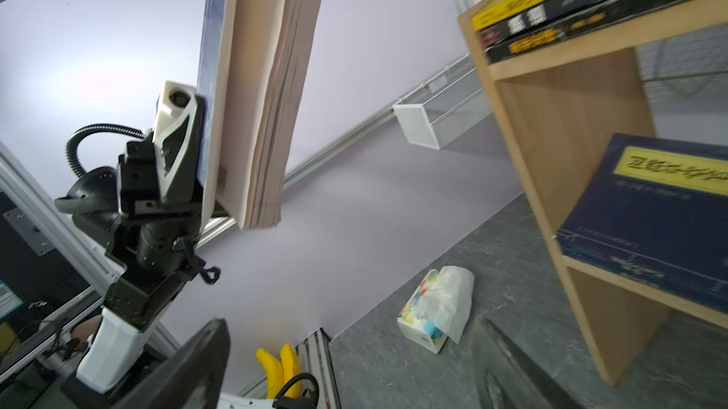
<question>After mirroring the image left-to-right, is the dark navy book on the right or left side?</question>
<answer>left</answer>
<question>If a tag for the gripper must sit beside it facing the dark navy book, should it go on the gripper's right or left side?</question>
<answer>right</answer>
